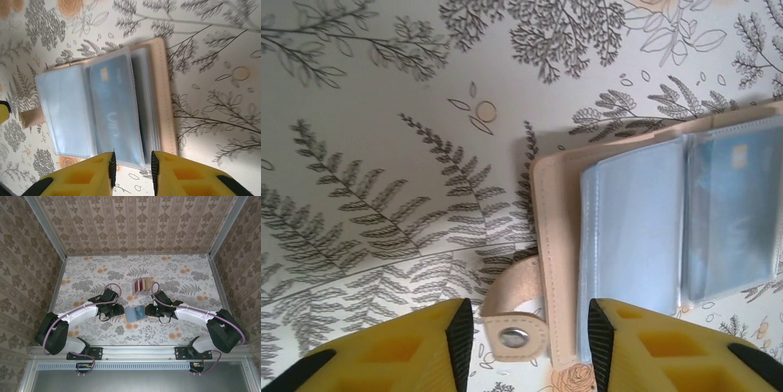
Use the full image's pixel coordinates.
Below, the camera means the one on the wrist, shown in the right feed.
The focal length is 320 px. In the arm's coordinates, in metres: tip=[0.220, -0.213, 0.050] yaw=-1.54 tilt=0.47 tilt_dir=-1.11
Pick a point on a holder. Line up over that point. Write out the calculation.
Holder: pixel (559, 245)
Where the gripper would land: (489, 260)
Gap right in the image ≈ 0.028 m
Gap up in the image ≈ 0.004 m
Image right, in the arm's axes = (cos(yaw), sin(yaw)) = (cos(-1.54), sin(-1.54)) = (0.031, -1.000)
Image up, in the arm's axes = (-sin(yaw), cos(yaw)) = (1.000, 0.031)
Move = gap right * image right + gap up * image up = 0.028 * (0.031, -1.000) + 0.004 * (1.000, 0.031) = (0.005, -0.028) m
Goal = tip + move = (0.220, -0.213) + (0.005, -0.028) = (0.225, -0.241) m
Distance to move = sqrt(0.005^2 + (-0.028)^2) = 0.028 m
Lined up already (within 0.02 m)? 0.028 >= 0.02, so no
